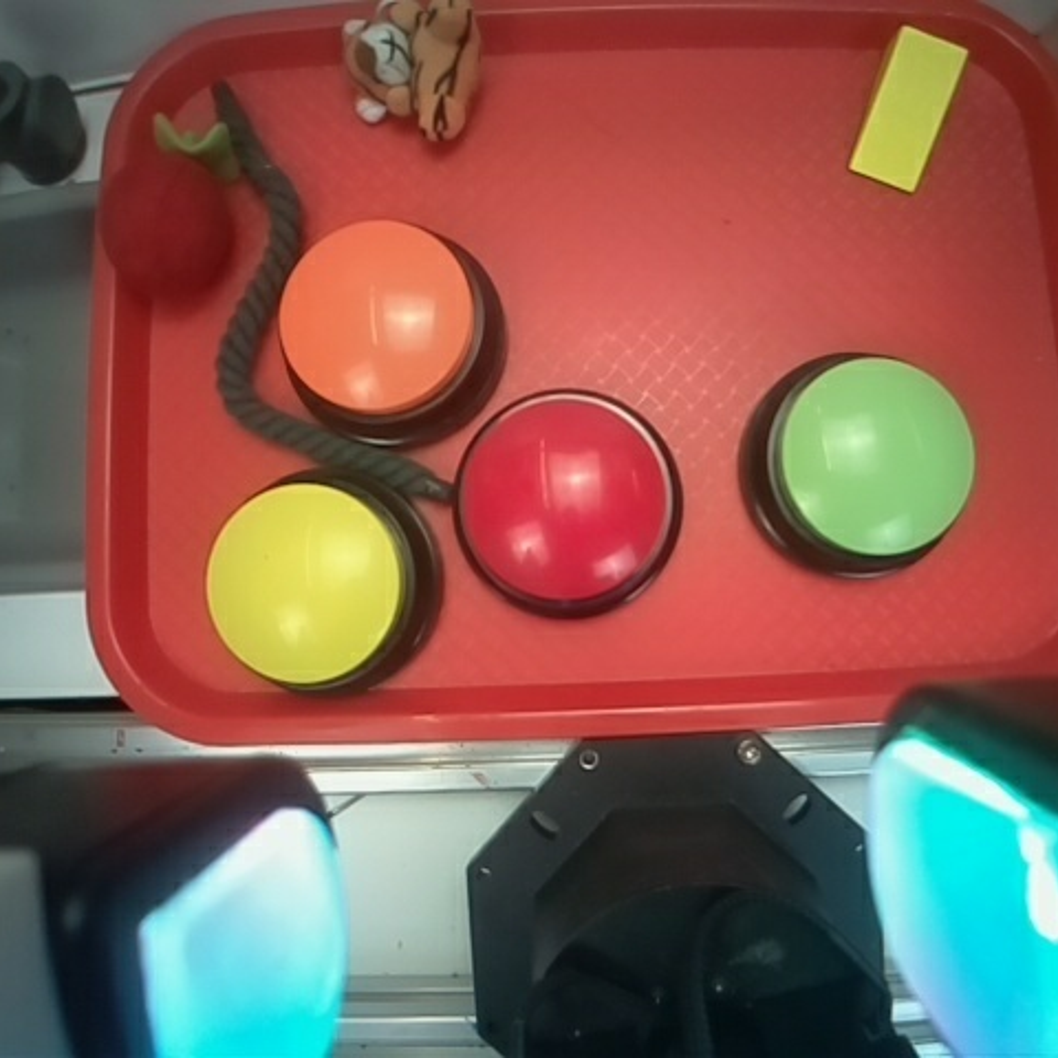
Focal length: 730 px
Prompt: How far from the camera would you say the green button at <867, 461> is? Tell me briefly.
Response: I'd estimate 10.2in.

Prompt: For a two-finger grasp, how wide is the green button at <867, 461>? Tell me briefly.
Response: It's about 2.8in across.

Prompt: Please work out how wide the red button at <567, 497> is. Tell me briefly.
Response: Best guess: 3.1in.

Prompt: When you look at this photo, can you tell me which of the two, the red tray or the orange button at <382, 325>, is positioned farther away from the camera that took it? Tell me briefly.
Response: The red tray is deeper.

